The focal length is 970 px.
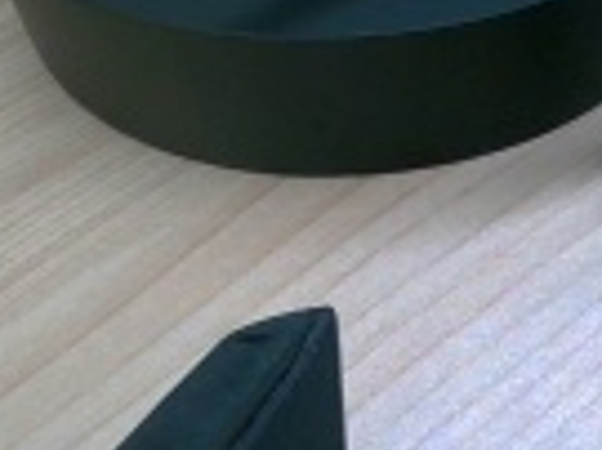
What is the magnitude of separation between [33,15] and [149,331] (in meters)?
0.067

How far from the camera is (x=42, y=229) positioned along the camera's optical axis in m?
0.190

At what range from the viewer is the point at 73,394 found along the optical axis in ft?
0.535

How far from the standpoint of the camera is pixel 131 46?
181mm

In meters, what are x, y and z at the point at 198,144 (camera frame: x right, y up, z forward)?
(-0.017, 0.014, 0.191)

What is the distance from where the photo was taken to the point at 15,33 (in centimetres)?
23.2

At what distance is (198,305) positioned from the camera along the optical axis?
171mm

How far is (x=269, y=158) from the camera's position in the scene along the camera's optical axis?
0.612ft

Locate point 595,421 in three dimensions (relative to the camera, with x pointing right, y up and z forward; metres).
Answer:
(0.044, -0.030, 0.141)

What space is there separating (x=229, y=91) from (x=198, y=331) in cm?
4.2

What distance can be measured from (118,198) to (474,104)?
0.067m

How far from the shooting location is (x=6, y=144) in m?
0.207

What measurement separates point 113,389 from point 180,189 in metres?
0.044

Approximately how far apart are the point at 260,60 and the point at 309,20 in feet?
0.158

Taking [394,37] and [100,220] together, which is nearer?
[394,37]

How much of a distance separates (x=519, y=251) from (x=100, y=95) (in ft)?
0.279

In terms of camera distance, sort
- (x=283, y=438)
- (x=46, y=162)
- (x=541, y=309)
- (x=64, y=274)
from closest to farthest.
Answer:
(x=283, y=438), (x=541, y=309), (x=64, y=274), (x=46, y=162)

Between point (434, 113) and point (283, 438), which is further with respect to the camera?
point (434, 113)

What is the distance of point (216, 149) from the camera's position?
19.0cm

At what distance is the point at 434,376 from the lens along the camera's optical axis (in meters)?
0.152

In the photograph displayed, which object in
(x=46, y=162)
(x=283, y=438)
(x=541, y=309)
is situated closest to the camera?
(x=283, y=438)

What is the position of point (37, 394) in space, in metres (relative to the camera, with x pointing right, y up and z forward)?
(-0.040, -0.027, 0.165)

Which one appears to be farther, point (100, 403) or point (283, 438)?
point (100, 403)
